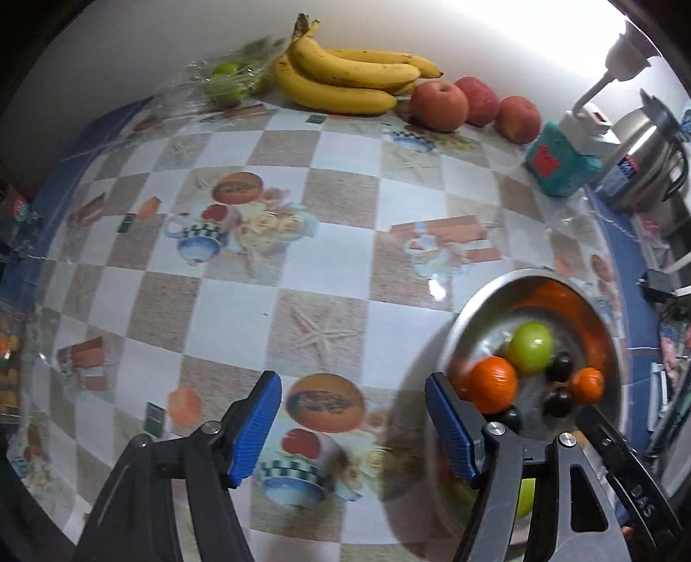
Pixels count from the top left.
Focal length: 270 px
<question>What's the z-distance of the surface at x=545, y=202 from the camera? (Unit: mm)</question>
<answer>262 millimeters.</answer>
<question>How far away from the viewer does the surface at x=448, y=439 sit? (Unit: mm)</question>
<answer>78 millimeters.</answer>
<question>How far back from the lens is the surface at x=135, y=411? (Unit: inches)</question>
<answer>5.7 inches.</answer>
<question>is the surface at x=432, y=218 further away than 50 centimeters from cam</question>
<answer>No.</answer>
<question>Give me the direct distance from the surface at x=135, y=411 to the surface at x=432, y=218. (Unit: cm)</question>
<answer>30.7 centimeters.</answer>
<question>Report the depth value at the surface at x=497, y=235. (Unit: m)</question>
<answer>0.228 meters.</answer>
